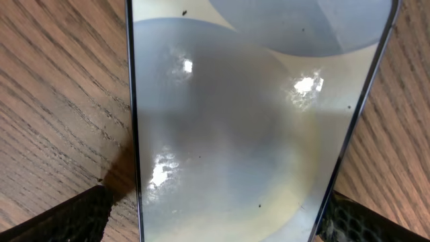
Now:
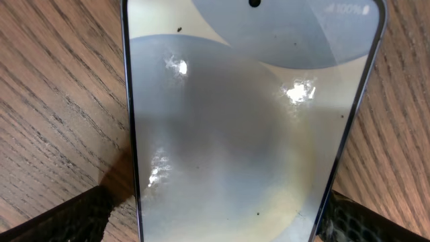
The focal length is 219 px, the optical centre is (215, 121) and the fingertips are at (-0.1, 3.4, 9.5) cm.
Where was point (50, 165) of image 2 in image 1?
[42, 157]
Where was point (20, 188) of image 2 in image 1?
[17, 181]
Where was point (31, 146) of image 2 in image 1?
[23, 138]
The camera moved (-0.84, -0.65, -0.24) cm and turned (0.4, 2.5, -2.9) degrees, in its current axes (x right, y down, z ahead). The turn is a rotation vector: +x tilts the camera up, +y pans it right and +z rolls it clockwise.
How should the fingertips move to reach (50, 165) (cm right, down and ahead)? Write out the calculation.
In image 1: (42, 157)
Lens distortion: small
Without the rotation = (42, 157) rotated by (-0.4, -2.5, 2.9) degrees = (24, 151)
Shift in x = 24 − 50 = -26 px
Pixels from centre = 24 − 215 = -191 px
Depth = (focal length × move right − pixels from centre × move ahead) ÷ shift = (219 × (-0.84) − (-191) × (-0.24)) ÷ (-26) = (-183.96 − 45.84) ÷ (-26) = -229.8 ÷ (-26) = 8.8 cm
Right of the camera = (x − centre x) × depth ÷ focal length = (50 − 215) × 8.8 ÷ 219 = -6.6 cm
Down from the camera = (y − centre y) × depth ÷ focal length = (165 − 121) × 8.8 ÷ 219 = 1.8 cm
From the fingertips = (right, down, depth) − fingertips = (-6.6, 1.8, 8.8) − (-0.1, 3.4, 9.5) = (-6.5, -1.6, -0.7) cm
If I closed now, would that point be between the fingertips? no
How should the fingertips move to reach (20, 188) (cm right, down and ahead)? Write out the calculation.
In image 1: (17, 181)
Lens distortion: small
Without the rotation = (17, 181) rotated by (-0.4, -2.5, 2.9) degrees = (-4, 174)
Shift in x = -4 − 20 = -24 px
Pixels from centre = -4 − 215 = -219 px
Depth = (focal length × move right − pixels from centre × move ahead) ÷ shift = (219 × (-0.84) − (-219) × (-0.24)) ÷ (-24) = (-183.96 − 52.56) ÷ (-24) = -236.52 ÷ (-24) = 9.9 cm
Right of the camera = (x − centre x) × depth ÷ focal length = (20 − 215) × 9.9 ÷ 219 = -8.8 cm
Down from the camera = (y − centre y) × depth ÷ focal length = (188 − 121) × 9.9 ÷ 219 = 3.0 cm
From the fingertips = (right, down, depth) − fingertips = (-8.8, 3.0, 9.9) − (-0.1, 3.4, 9.5) = (-8.7, -0.4, 0.4) cm
If I closed now, would that point be between the fingertips? no
